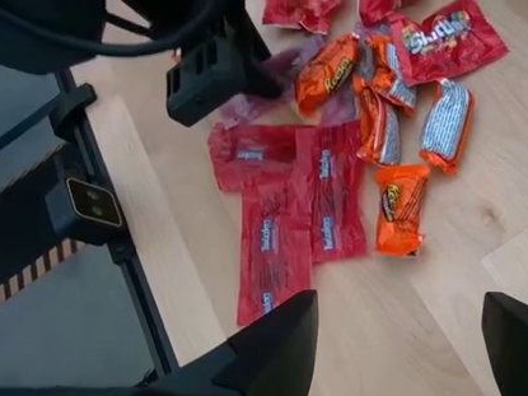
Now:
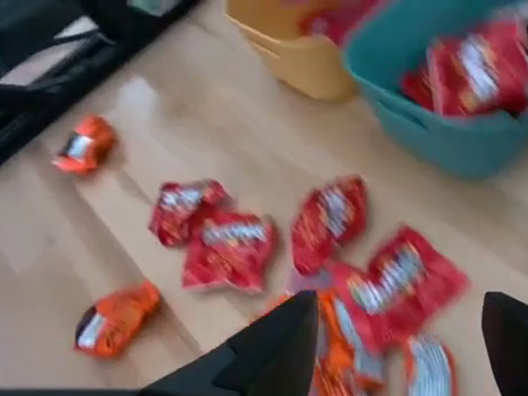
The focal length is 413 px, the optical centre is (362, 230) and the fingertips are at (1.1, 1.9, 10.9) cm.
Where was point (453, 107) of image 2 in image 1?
out of view
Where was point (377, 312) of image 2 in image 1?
[420, 54]
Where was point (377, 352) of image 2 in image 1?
[413, 83]
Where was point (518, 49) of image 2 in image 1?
out of view
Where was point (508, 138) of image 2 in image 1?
out of view
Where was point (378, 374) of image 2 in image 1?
[409, 102]
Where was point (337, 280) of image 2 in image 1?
[394, 28]
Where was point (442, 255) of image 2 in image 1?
[491, 25]
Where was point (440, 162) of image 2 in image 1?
out of view
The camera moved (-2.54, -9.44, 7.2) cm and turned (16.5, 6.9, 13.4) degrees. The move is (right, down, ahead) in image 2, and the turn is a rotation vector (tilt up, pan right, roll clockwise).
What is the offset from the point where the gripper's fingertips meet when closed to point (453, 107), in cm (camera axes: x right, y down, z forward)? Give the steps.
In image 1: out of view, so can't triangulate
Estimated depth ≈ 29.7 cm
Right of the camera = (x - centre x) * depth / focal length = (453 - 362) * 29.7 / 413 = 6.5 cm
Down from the camera = (y - centre y) * depth / focal length = (107 - 230) * 29.7 / 413 = -8.8 cm
Offset = (right, down, depth) - fingertips = (6.5, -8.8, 29.7) - (1.1, 1.9, 10.9) = (5.4, -10.7, 18.8) cm
Between the fingers? no
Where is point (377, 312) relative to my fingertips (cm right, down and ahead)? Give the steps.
In image 1: (420, 54)
Lens distortion: small
With the camera's turn undone = (420, 54) rotated by (-16.5, -6.9, -13.4) degrees = (342, 180)
Shift in y = 180 - 312 = -132 px
Pixels from centre = 180 - 230 = -50 px
Depth = (focal length * move down - pixels from centre * move ahead) / shift = (413 * (-9.44) - (-50) * 7.2) / (-132) = (-3898.72 - (-360)) / (-132) = -3538.72 / (-132) = 26.8 cm
Right of the camera = (x - centre x) * depth / focal length = (377 - 362) * 26.8 / 413 = 1.0 cm
Down from the camera = (y - centre y) * depth / focal length = (312 - 230) * 26.8 / 413 = 5.3 cm
Offset = (right, down, depth) - fingertips = (1.0, 5.3, 26.8) - (1.1, 1.9, 10.9) = (-0.1, 3.4, 15.9) cm
Between the fingers? no
